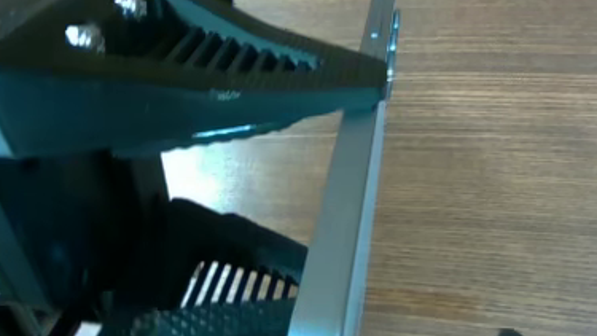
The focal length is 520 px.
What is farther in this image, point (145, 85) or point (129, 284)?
point (129, 284)

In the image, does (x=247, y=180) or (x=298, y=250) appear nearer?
(x=298, y=250)

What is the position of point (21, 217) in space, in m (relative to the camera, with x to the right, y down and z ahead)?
(-0.061, 0.011, 0.118)

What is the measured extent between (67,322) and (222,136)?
88 mm

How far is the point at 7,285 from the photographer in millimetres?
128

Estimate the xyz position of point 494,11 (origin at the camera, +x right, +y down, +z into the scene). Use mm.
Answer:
(132, -105, 337)

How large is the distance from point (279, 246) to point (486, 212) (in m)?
0.191

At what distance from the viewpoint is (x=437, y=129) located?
1.094ft

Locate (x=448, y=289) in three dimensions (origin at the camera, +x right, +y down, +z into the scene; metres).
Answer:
(0.093, 0.075, 0.315)

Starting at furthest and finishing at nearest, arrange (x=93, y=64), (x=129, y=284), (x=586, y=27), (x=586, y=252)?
(x=586, y=27) → (x=586, y=252) → (x=129, y=284) → (x=93, y=64)

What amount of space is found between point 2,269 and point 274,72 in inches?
3.10

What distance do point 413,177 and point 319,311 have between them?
25.7cm

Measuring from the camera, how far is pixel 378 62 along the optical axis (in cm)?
12.4

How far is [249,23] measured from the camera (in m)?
0.128

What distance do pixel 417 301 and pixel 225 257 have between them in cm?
18.1

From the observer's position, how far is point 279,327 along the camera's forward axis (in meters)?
0.151

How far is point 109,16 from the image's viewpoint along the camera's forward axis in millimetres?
117

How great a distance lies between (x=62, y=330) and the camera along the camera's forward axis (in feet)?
0.514

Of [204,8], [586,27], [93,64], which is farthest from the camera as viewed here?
[586,27]

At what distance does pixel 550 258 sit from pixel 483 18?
0.162 meters

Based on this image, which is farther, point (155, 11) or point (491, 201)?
point (491, 201)

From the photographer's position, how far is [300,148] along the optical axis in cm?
35.4

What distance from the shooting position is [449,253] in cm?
31.8
